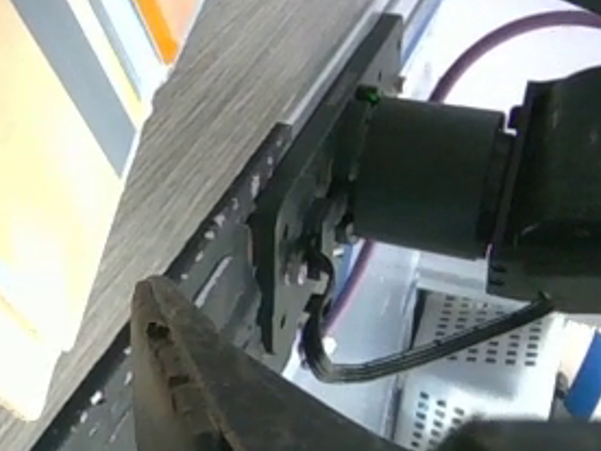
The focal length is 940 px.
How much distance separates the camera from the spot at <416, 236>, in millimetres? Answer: approx. 405 mm
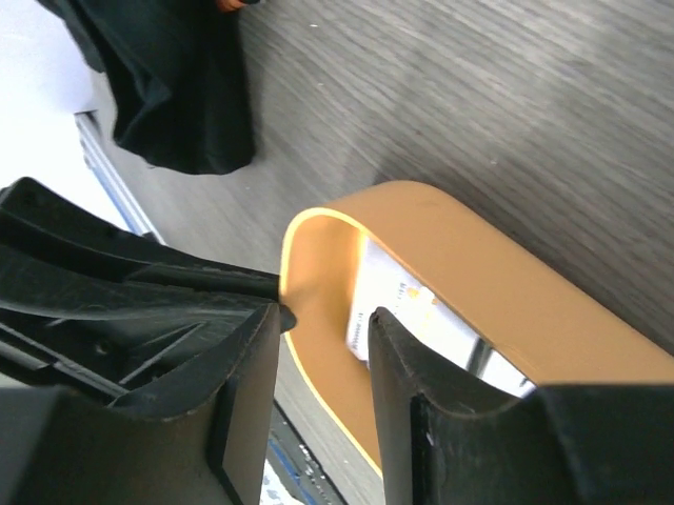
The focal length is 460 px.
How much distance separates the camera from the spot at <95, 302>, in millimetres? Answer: approx. 165 mm
